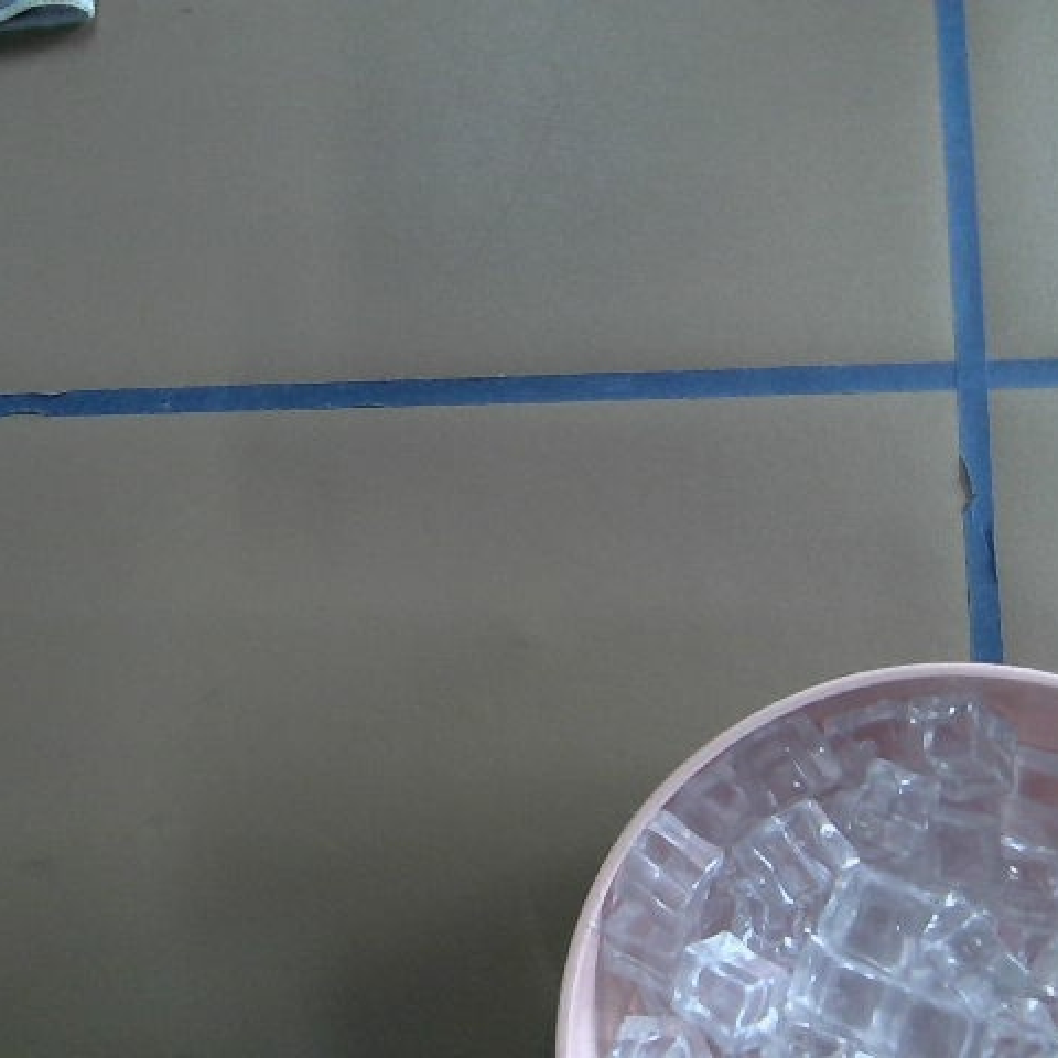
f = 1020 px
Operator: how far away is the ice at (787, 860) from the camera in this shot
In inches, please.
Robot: 11in.
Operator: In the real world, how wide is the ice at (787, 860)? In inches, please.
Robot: 1in.
